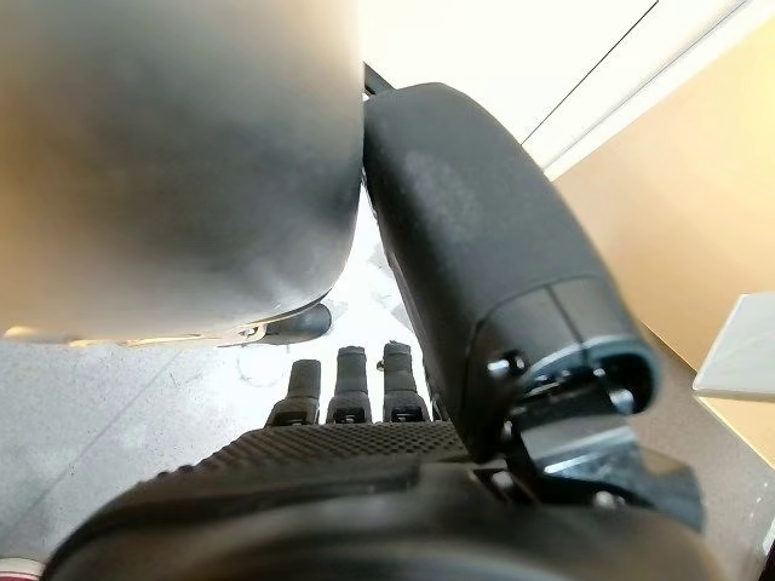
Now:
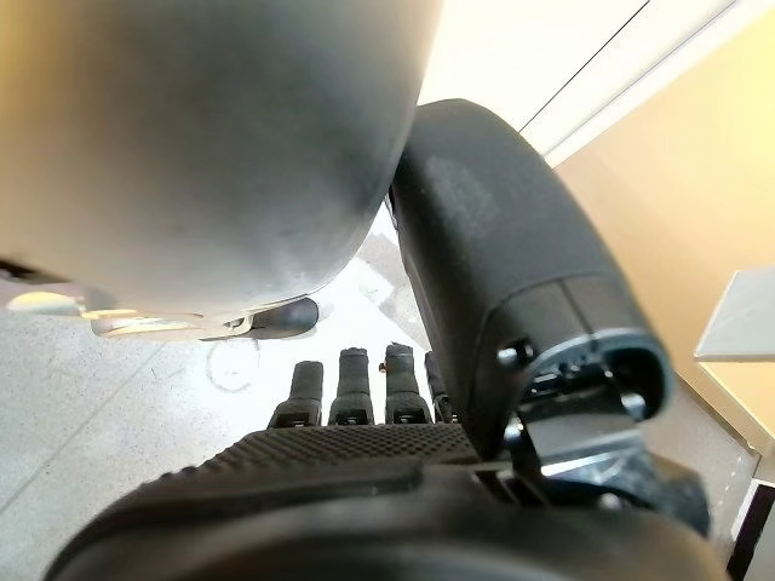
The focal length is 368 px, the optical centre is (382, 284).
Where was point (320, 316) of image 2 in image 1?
[332, 322]
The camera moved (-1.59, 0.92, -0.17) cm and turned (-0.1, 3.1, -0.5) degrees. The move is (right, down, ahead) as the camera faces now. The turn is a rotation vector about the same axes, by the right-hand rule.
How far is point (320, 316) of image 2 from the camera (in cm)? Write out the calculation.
Match in image 1: (332, 322)
Lens distortion: small
With the camera's turn undone = (332, 322) rotated by (0.1, -3.1, 0.5) degrees = (311, 321)
Shift in x = 311 - 320 = -9 px, too small to triangulate
Depth ≈ 69.9 cm
